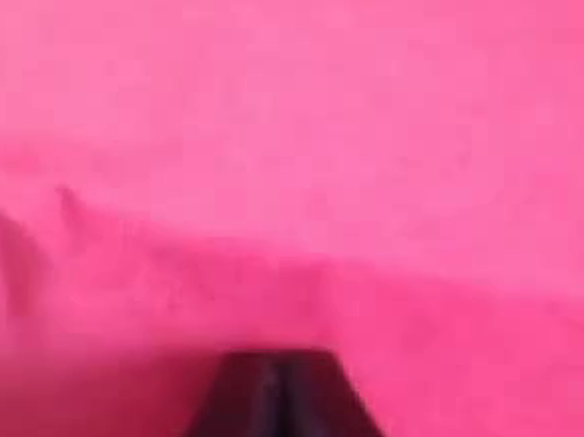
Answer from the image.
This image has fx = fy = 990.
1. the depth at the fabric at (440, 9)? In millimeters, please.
Maybe 107 mm.
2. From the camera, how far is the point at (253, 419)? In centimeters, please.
Its depth is about 9.9 cm.
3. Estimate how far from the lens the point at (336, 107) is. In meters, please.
Depth: 0.108 m.
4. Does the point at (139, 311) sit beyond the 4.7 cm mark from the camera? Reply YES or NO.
YES.
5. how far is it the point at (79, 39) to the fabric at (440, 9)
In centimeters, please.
Looks like 4.0 cm.
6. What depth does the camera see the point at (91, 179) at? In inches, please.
About 4.3 in.
